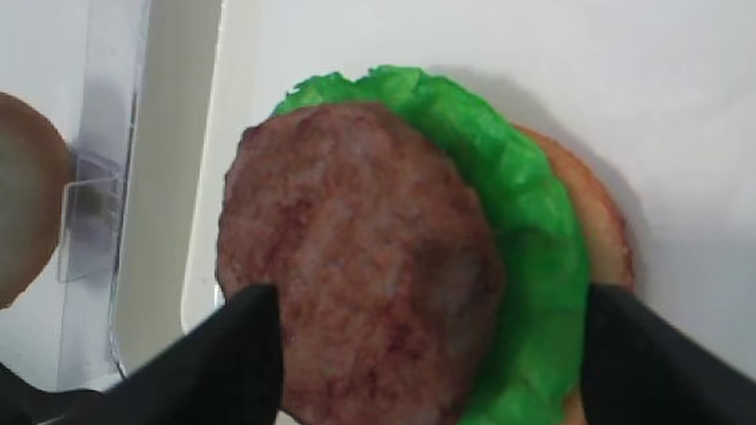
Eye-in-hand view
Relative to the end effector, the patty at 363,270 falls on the left.
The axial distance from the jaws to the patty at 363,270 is 39 millimeters.
